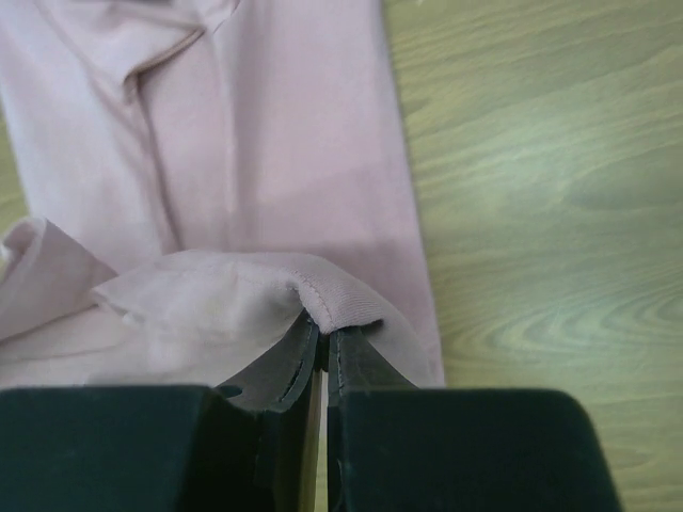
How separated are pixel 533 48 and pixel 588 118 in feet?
0.15

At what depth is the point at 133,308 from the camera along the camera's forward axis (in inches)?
8.85

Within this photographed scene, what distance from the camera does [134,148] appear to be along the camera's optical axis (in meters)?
0.26

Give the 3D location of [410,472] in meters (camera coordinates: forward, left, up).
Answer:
(0.030, -0.005, -0.015)

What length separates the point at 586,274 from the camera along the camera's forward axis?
0.722 ft

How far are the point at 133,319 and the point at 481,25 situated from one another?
0.24m

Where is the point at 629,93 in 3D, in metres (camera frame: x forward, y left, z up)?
(0.209, -0.143, 0.083)

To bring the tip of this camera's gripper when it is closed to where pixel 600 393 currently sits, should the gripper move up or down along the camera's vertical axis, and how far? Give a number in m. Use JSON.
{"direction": "down", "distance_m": 0.053}

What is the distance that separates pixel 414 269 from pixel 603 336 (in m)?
0.10

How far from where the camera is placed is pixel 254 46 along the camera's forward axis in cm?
24.3

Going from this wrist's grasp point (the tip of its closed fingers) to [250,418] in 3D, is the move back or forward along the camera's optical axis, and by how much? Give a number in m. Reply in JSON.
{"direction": "back", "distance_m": 0.105}

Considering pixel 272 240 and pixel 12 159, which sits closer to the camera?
pixel 272 240

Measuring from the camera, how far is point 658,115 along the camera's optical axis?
0.21 m

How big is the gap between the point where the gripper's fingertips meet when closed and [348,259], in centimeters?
9.6

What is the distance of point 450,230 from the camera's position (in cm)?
23.1

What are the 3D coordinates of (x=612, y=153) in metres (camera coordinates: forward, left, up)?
(0.213, -0.137, 0.054)

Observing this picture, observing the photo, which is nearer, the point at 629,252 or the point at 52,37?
the point at 629,252

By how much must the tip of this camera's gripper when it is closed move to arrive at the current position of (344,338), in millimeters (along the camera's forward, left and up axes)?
(-44, -5, -1)

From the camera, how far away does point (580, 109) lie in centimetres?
21.4

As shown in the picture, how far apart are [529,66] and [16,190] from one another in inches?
12.90

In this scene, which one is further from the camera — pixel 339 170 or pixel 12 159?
pixel 12 159

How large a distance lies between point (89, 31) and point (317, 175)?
0.17 metres

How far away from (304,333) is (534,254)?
0.527 ft

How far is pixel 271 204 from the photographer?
248mm

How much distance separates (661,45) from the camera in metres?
0.20
